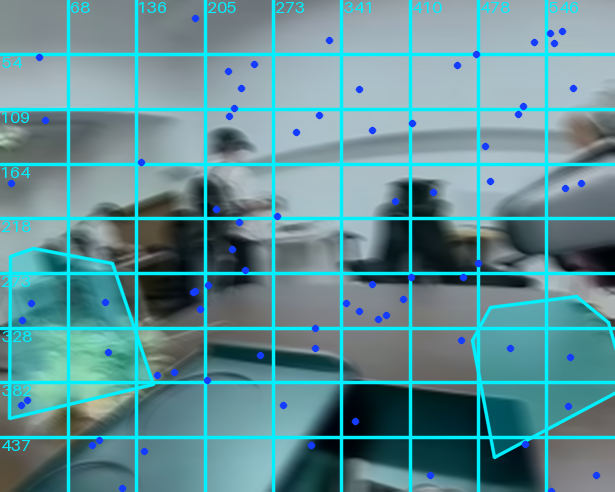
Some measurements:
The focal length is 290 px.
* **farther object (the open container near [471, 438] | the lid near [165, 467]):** the open container
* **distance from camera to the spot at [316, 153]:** 2.71 m
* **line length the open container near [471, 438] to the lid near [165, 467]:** 0.19 m
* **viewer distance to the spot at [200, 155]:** 3.09 m
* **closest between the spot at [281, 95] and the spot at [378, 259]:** the spot at [378, 259]
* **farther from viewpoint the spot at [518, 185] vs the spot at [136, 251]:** the spot at [136, 251]
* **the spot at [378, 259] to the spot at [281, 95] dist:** 1.69 m
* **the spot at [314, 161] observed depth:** 2.73 m
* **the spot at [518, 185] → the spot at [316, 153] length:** 1.68 m
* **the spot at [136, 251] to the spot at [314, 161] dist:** 2.59 m
